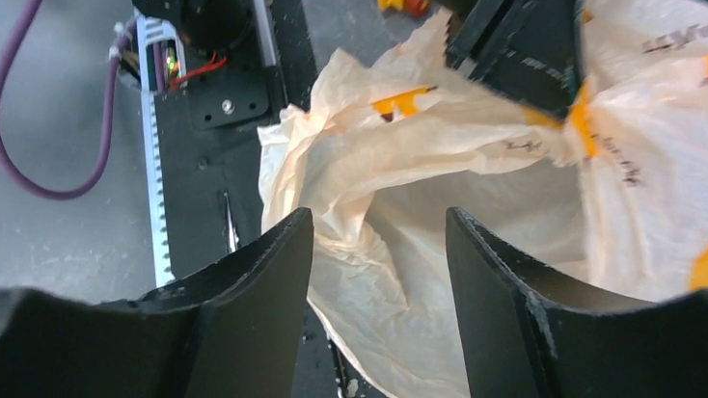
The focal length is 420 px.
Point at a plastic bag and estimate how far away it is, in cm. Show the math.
Pixel: (380, 159)
Opposite edges: (315, 309), (520, 108)
Size in the image = √((520 - 315)² + (309 - 108)²) = 287 px
Physical size ≈ 17.7 cm
Distance = focal length · physical size / size in the image = 420 · 17.7 / 287 = 25.9 cm
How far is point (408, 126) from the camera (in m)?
0.237
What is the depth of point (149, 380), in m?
0.051
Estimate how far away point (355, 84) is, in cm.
22.4
